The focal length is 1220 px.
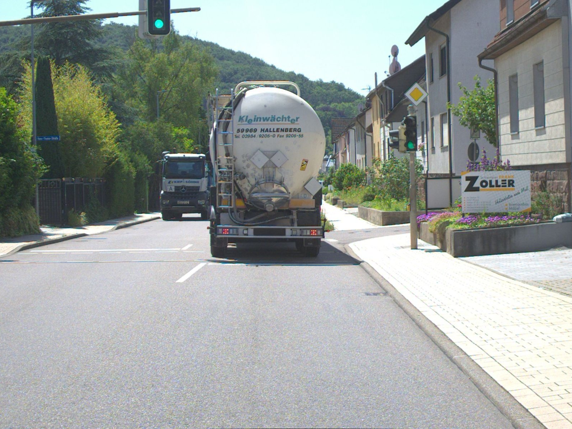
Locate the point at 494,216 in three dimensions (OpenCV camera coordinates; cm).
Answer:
(453, 4, 2649)

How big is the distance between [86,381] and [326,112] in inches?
665

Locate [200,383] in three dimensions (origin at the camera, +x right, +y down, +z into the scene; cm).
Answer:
(-67, 132, 966)

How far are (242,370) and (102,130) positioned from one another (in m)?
45.1

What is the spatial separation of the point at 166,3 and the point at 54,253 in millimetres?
6740

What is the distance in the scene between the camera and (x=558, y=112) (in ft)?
91.5

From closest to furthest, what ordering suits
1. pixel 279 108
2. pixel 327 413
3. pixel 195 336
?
pixel 327 413
pixel 195 336
pixel 279 108

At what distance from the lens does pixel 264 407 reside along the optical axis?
874 cm

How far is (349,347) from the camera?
1189 centimetres

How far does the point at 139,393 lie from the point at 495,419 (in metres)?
2.68

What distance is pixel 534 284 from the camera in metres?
18.1

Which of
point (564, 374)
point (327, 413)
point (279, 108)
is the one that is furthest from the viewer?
point (279, 108)

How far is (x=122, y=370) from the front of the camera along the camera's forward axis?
1047 centimetres

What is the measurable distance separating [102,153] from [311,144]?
2834 centimetres

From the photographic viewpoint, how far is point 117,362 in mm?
10825

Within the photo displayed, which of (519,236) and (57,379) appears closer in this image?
(57,379)

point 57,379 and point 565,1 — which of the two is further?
point 565,1

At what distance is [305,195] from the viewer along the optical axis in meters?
26.3

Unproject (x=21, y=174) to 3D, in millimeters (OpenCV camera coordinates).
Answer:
(-8026, -1185, 37193)

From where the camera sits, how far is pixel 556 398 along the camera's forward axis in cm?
852

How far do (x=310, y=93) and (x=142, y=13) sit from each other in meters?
4.98

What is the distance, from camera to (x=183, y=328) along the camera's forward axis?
537 inches

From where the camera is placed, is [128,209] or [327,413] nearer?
[327,413]
